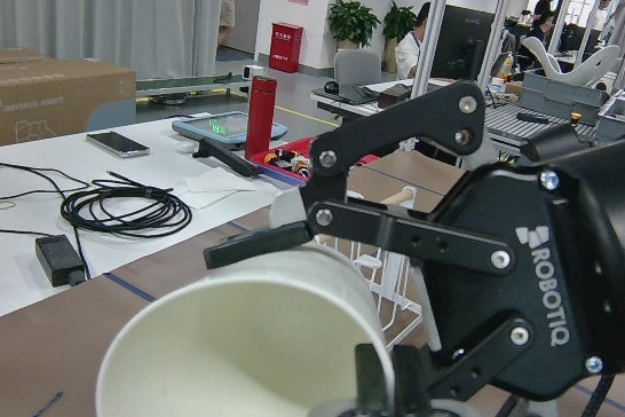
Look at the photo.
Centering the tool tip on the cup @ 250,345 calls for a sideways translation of 2.1 inches left.
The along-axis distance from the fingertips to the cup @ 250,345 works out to 1.8 inches.
